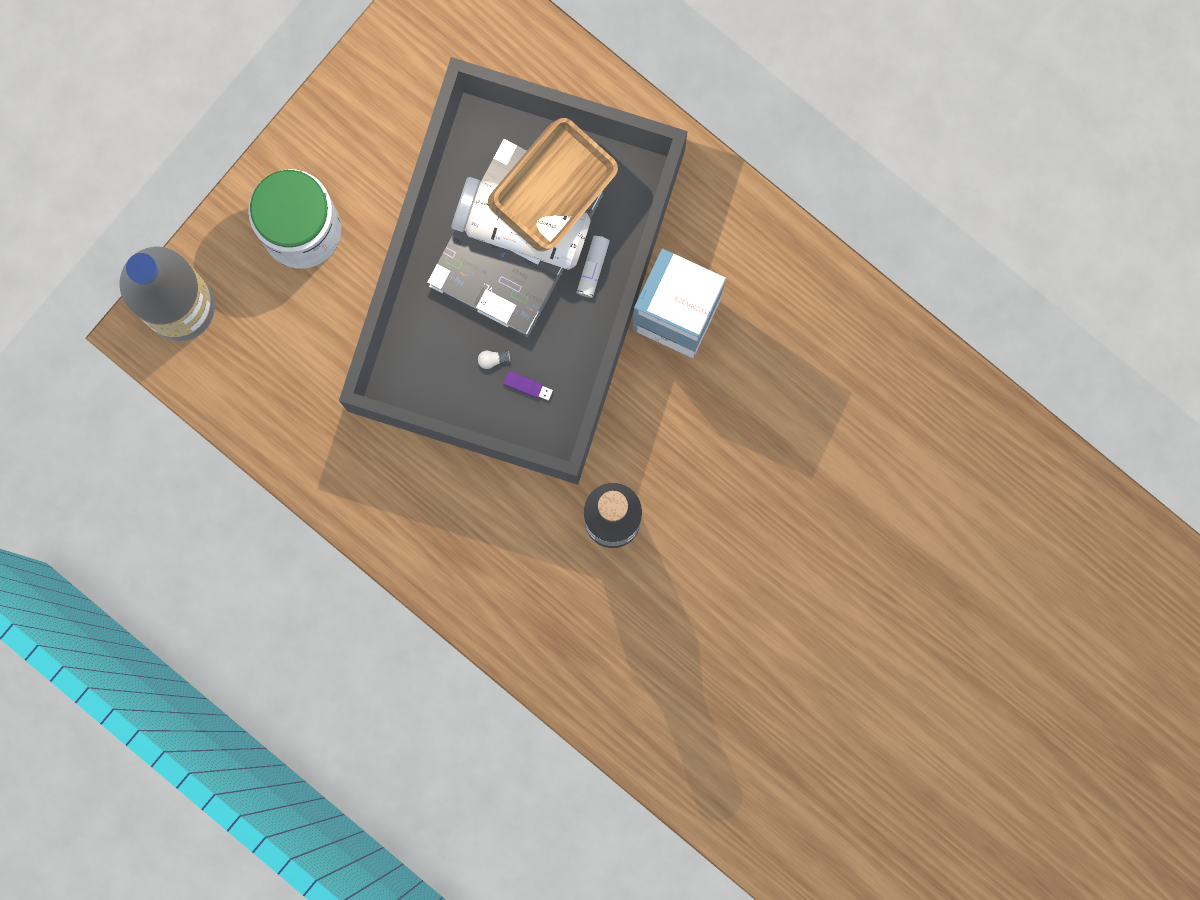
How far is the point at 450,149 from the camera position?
11.951 ft

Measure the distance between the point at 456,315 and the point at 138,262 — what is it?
16.69 inches

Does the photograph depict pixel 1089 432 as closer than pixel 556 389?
No

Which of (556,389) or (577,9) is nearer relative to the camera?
(556,389)

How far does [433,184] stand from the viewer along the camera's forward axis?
3639 mm

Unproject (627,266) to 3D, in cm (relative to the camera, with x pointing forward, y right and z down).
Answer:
(363.1, 3.0, -19.8)

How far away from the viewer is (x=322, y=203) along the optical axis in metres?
3.487

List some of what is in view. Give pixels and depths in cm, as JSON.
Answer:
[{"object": "bottle", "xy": [167, 294], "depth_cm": 341.0}, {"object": "jar", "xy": [295, 218], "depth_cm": 348.5}]

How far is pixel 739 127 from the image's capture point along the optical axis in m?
4.503

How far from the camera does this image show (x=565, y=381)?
3621 mm

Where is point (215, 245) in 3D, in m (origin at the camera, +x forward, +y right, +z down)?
(3.637, -0.415, -0.221)

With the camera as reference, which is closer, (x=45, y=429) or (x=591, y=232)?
(x=591, y=232)

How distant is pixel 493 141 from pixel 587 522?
456 mm

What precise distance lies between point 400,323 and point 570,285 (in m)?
0.187

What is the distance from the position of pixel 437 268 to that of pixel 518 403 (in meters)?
0.169

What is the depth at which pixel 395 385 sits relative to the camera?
3.621 meters

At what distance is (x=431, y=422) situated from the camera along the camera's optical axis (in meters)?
3.500

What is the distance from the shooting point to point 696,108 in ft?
14.781
